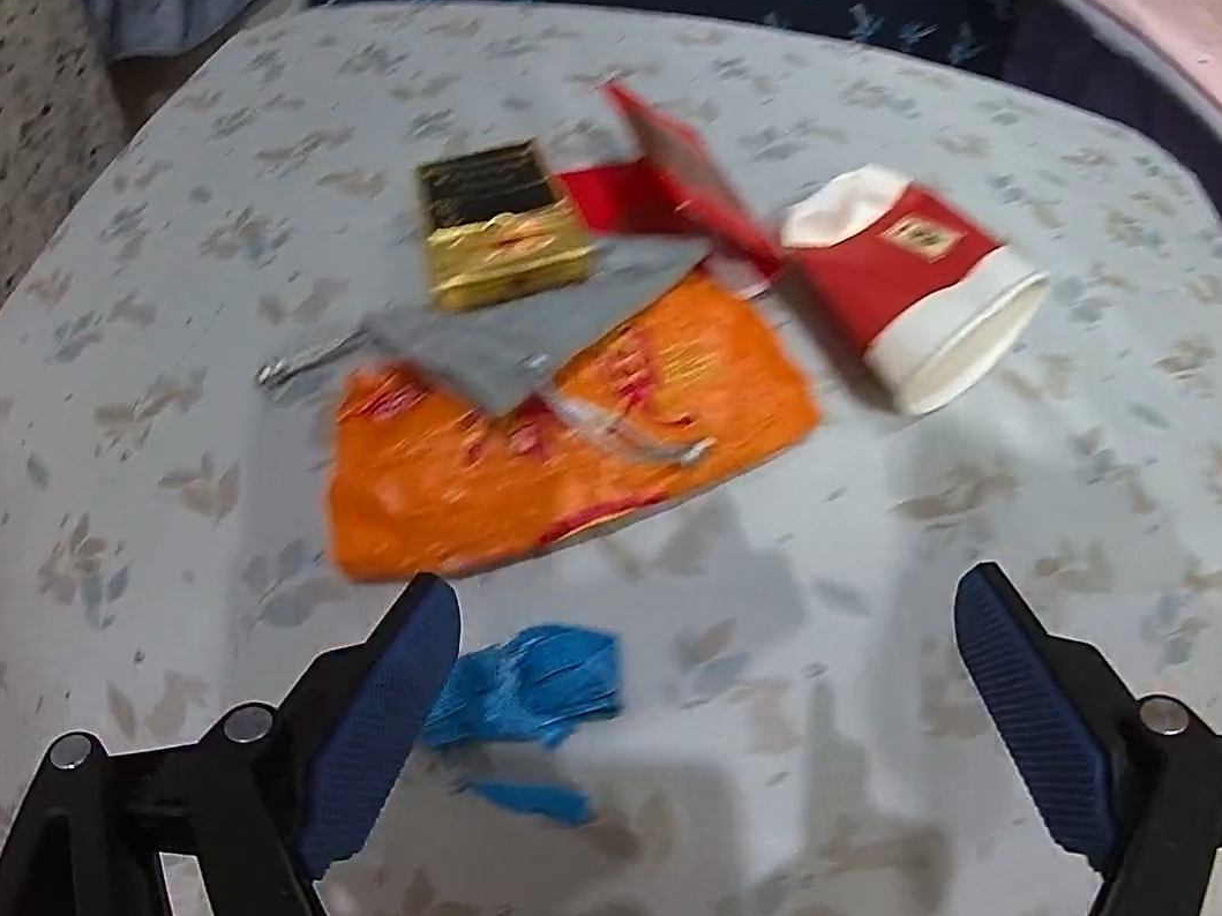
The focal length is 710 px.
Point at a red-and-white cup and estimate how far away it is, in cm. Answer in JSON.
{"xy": [927, 291], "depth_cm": 22.6}
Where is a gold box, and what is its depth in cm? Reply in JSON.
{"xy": [503, 233], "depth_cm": 23.8}
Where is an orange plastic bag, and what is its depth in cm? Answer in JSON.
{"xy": [445, 489], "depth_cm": 17.9}
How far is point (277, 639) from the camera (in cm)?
16.5
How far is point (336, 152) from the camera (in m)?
0.293
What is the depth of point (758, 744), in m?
0.171
